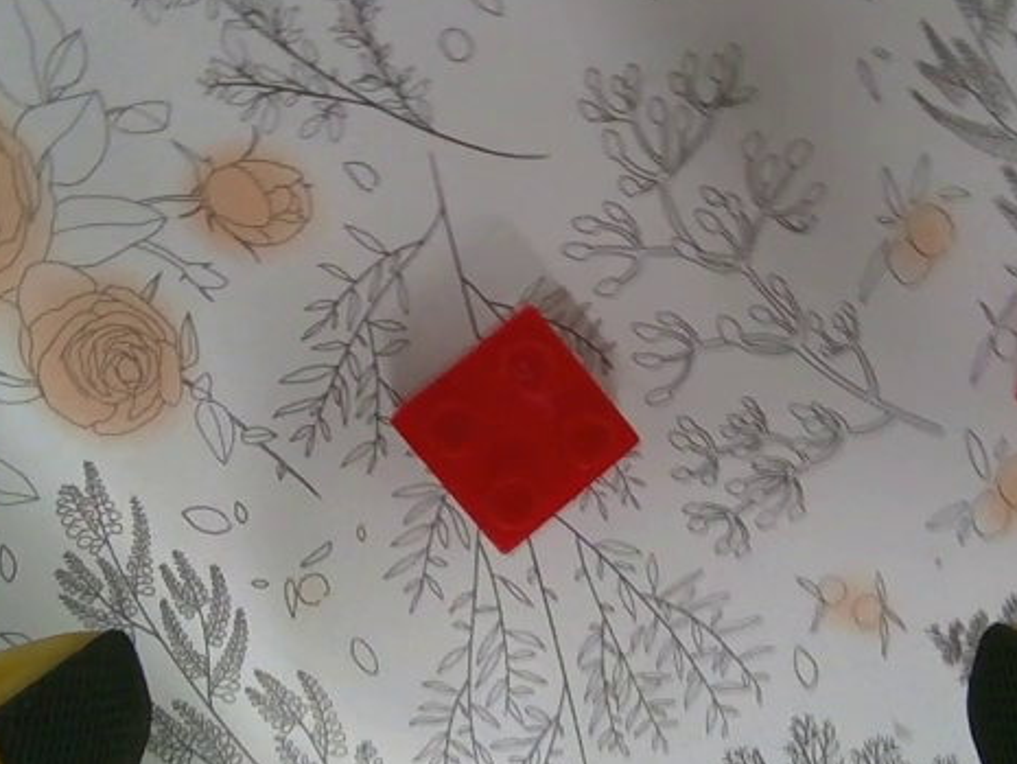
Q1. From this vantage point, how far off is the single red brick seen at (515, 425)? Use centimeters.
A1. 14.6

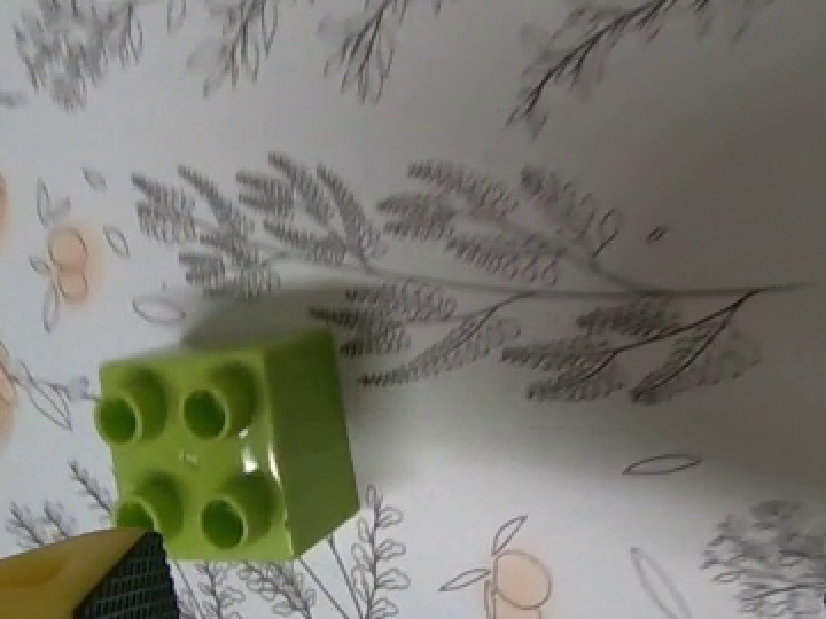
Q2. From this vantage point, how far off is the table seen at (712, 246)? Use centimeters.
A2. 12.4

